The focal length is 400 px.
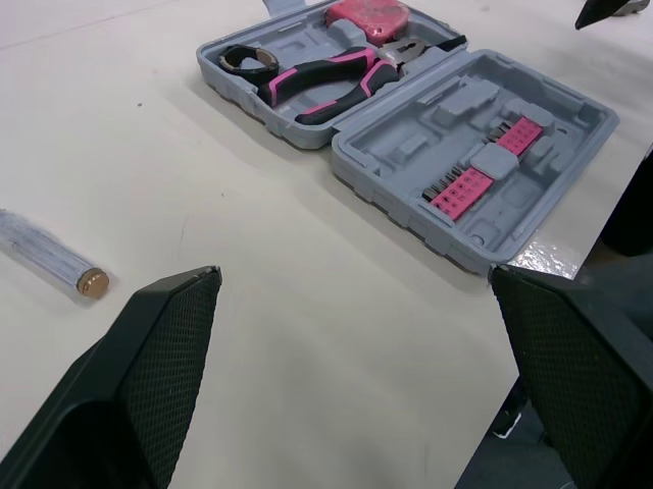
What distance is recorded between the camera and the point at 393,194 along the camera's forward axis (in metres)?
0.212

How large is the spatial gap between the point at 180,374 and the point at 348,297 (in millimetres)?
123

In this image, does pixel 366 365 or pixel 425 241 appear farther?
pixel 425 241

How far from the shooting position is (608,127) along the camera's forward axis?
27.9cm

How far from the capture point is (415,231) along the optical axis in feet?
0.705

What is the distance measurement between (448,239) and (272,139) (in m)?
0.129

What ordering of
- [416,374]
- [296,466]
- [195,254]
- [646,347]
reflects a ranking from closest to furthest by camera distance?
[646,347] < [296,466] < [416,374] < [195,254]

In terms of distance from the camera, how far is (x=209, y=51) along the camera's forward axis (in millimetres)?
277

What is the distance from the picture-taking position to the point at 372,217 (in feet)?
0.741

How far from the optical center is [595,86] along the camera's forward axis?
34.2cm

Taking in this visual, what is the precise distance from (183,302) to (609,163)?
0.311 meters

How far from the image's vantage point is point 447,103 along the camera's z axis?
0.276 m

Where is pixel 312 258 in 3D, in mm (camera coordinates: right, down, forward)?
(-6, 4, 205)

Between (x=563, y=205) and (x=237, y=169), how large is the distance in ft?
0.664

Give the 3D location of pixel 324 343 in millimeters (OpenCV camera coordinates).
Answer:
(0, 42, 180)

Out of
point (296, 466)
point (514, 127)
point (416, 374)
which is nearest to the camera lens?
point (296, 466)

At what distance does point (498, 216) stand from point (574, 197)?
68 millimetres

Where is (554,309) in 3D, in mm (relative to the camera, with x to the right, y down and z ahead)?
(43, 11, 74)

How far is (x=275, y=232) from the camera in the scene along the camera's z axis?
213 mm

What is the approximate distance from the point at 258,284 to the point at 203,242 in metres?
0.038

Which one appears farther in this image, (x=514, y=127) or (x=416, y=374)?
(x=514, y=127)

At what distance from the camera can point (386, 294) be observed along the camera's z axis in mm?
197

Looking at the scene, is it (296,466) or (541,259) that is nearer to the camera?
(296,466)
